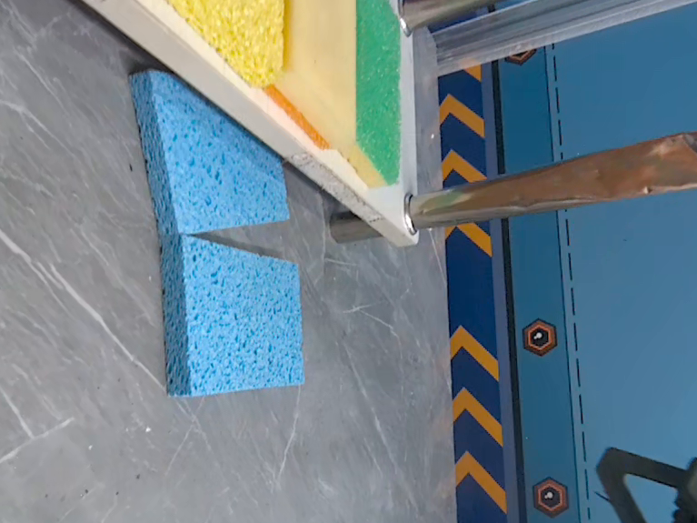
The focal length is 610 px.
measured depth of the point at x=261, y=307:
365 mm
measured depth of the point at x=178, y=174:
313 mm
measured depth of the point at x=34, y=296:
240 mm
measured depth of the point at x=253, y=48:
268 mm
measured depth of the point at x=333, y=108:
322 mm
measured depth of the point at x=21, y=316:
233 mm
